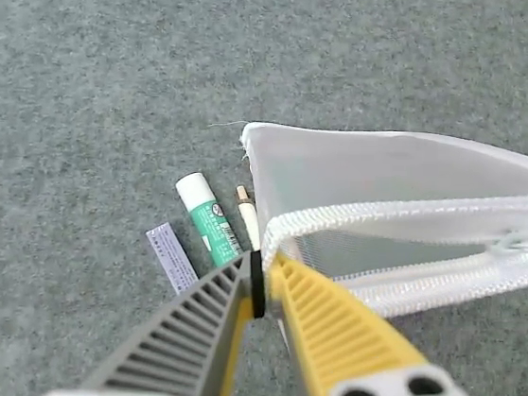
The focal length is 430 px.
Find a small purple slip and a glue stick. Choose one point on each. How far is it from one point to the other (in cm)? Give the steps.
Small purple slip: pixel (172, 259), depth ≈ 26.5 cm
Glue stick: pixel (210, 223), depth ≈ 27.4 cm
Gap in the image plane ≈ 3.0 cm
Depth gap = 27.4 − 26.5 = 0.9 cm
Distance = √(gap in the image plane² + depth gap²) = √(3.0² + 0.9²) = 3.1 cm
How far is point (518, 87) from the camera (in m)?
0.386
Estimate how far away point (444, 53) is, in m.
0.380
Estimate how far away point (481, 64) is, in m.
0.385
